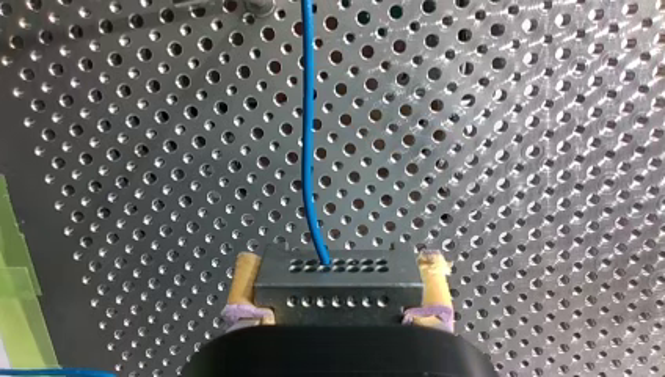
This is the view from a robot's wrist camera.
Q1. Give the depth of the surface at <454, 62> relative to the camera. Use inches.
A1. 11.8 in

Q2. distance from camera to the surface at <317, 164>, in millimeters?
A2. 322 mm

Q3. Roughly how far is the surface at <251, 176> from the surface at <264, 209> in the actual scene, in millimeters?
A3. 25 mm

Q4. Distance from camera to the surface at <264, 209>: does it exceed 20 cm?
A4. yes

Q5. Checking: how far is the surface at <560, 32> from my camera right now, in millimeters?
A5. 292 mm

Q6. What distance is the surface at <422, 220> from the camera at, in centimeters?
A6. 33.5 cm

